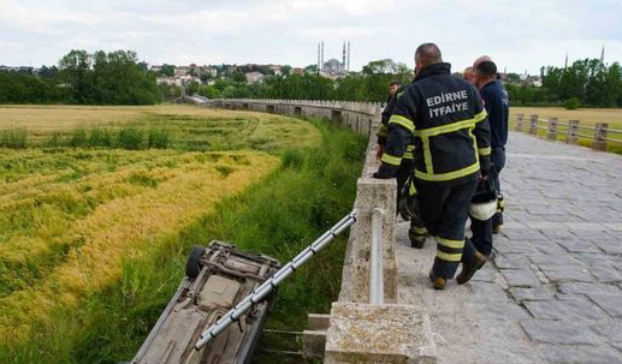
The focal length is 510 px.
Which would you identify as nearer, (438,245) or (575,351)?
(575,351)

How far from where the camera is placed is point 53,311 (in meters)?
5.72

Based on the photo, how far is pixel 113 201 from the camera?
11188 millimetres

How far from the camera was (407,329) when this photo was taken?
2.02 meters

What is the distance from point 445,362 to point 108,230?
701 cm

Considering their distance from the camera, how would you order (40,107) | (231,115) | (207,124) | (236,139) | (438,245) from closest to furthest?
(438,245) → (236,139) → (207,124) → (231,115) → (40,107)

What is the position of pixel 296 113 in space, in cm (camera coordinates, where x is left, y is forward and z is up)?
(127, 4501, 606)

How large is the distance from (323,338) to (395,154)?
1.61m

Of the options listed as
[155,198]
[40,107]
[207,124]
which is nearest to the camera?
[155,198]

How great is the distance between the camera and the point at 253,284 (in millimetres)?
4868

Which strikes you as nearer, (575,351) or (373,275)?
(373,275)

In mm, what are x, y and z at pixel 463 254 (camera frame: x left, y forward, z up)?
(-1375, 4608, -649)

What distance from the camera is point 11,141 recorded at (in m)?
20.7

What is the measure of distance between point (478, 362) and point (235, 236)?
5085 millimetres

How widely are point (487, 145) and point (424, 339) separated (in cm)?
297

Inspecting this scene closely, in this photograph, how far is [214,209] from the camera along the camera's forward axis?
33.8 ft

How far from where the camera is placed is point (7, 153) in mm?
18449

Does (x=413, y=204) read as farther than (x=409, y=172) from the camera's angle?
No

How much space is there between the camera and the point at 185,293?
4.69m

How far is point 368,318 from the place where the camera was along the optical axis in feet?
6.85

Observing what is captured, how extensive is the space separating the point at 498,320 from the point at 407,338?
240 cm

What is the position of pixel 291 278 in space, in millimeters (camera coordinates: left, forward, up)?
(247, 6580, -1236)

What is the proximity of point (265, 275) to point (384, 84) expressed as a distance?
77.5 meters
